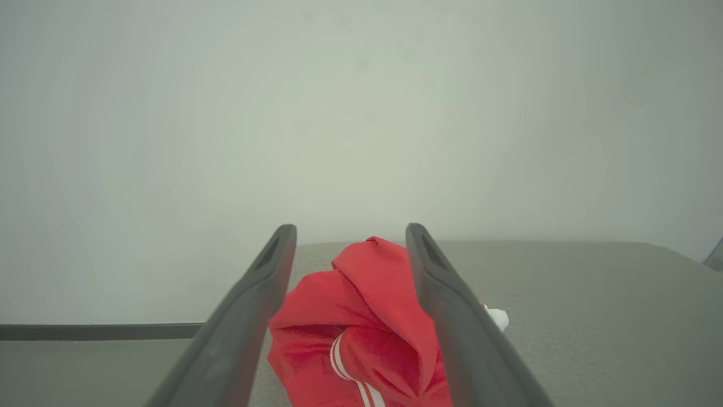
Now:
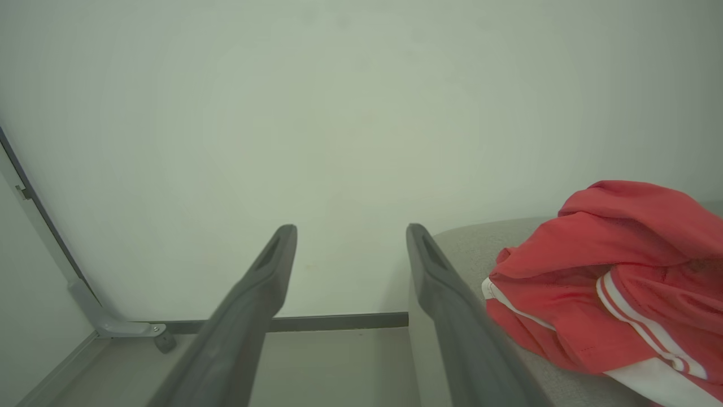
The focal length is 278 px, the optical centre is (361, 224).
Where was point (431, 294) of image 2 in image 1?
on the gripper
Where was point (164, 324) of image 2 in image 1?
out of view
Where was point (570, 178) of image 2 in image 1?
[407, 206]
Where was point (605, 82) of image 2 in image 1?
[441, 126]
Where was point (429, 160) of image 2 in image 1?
[277, 169]
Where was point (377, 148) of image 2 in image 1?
[218, 146]
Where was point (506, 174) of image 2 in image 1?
[353, 194]
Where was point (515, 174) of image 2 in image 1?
[360, 196]
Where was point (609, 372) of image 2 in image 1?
out of view
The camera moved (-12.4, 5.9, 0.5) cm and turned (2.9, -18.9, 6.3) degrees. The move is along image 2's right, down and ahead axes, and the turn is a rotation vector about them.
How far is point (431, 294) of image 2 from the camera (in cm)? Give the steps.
In image 1: it moves with the camera, so can't triangulate
Depth by eye: about 8.3 cm
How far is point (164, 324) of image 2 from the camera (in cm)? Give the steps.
In image 1: out of view, so can't triangulate
Depth by eye: about 79.9 cm
